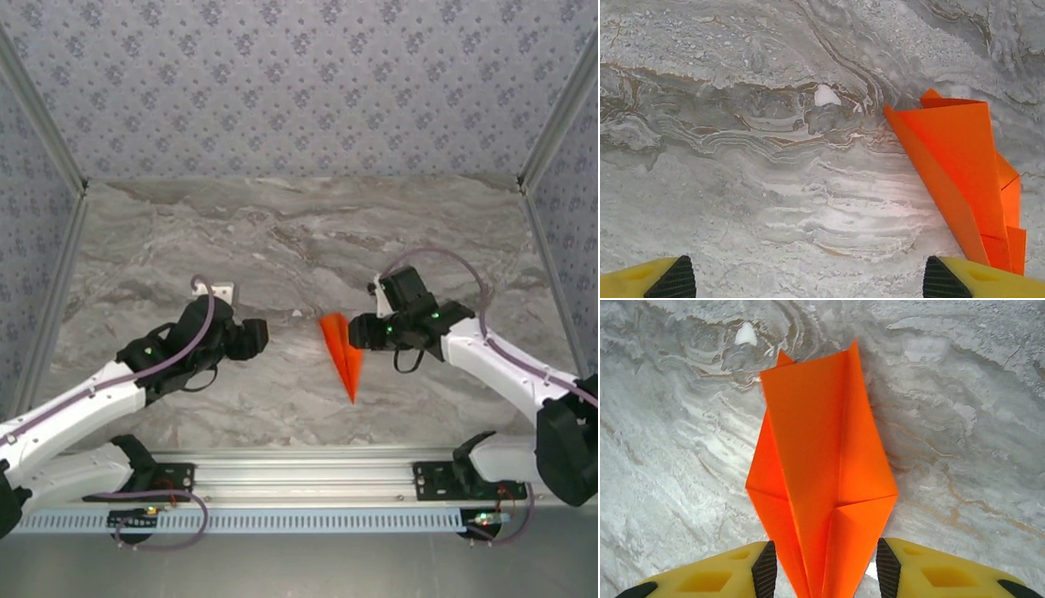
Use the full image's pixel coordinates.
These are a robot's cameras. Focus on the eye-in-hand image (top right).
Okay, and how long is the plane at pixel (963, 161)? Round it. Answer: 6in.
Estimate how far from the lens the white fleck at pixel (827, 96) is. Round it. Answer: 11in.
